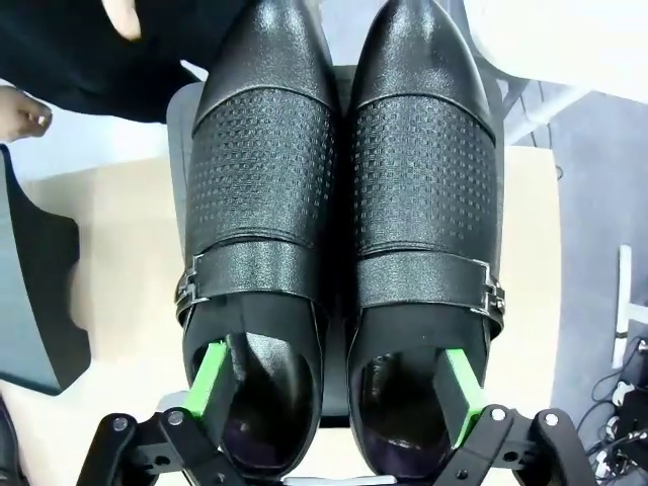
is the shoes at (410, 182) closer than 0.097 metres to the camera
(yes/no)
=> No
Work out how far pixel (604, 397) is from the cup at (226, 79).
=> Cup not visible
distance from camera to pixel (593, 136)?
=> 1.056 metres
